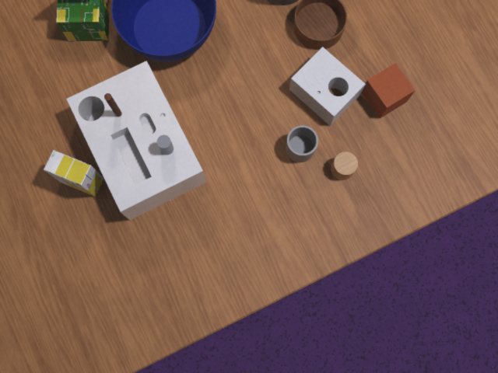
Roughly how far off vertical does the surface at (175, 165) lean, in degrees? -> 90
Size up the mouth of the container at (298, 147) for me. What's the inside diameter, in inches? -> 1.4
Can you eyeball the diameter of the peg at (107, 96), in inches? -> 0.4
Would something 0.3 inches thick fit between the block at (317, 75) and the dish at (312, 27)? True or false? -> true
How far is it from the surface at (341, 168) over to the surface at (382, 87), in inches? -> 4.8
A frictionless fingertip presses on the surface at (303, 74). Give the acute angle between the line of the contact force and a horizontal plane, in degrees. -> 90
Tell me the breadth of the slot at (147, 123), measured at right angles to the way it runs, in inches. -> 0.6
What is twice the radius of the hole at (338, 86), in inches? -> 1.1
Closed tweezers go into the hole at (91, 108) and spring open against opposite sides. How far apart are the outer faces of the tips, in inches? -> 1.3
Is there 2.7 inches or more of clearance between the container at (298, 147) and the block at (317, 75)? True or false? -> false
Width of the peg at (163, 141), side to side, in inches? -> 0.7
